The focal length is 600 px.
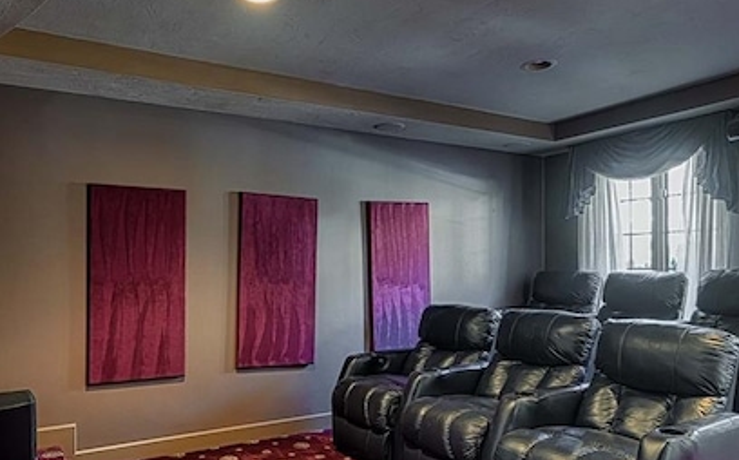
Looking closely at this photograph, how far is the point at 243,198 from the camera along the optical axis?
4.43 meters

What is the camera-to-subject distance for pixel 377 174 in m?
5.22

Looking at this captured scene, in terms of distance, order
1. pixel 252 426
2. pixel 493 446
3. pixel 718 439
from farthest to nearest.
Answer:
pixel 252 426 > pixel 493 446 > pixel 718 439

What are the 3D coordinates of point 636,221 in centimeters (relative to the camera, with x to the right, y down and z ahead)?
(237, -6, 559)

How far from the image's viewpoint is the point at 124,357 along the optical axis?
385 centimetres

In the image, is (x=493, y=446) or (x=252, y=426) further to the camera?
(x=252, y=426)

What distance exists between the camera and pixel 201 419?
4172 mm

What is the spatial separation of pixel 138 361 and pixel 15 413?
1088 millimetres

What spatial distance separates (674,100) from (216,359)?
393cm

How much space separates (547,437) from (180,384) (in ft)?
8.31

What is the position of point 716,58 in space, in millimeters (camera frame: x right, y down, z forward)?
(2161, -1065, 4018)

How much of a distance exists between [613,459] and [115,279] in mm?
3073

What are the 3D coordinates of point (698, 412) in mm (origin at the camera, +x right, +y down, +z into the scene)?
(1487, 834, 2821)

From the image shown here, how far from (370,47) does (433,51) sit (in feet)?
1.30

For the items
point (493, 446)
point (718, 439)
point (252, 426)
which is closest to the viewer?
point (718, 439)

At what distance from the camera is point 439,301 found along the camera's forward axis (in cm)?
557

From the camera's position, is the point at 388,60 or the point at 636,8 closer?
the point at 636,8

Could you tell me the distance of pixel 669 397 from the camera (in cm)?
299

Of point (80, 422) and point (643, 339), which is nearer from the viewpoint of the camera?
point (643, 339)

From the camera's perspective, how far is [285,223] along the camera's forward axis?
4.62m

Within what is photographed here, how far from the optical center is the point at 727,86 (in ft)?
14.5

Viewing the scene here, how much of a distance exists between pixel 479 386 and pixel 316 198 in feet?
6.39

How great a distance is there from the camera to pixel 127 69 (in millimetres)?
3445
